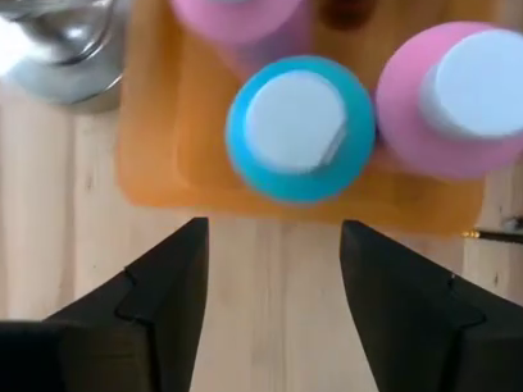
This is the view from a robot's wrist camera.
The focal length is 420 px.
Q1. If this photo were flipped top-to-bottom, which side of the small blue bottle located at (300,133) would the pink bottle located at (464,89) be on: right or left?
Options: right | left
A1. right

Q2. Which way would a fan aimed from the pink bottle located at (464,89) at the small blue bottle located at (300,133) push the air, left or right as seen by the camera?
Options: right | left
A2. left

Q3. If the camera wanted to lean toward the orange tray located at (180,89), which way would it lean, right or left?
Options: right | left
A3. left

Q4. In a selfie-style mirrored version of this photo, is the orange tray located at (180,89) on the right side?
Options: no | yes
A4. yes

